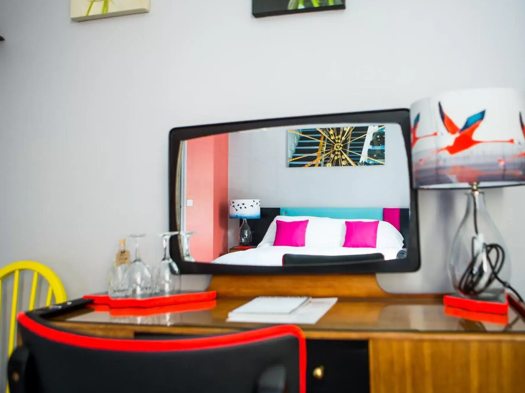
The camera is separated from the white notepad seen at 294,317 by 1.1 metres.
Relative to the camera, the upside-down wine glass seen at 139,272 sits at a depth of 1.4 metres.
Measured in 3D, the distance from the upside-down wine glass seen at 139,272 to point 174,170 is 0.3 metres.
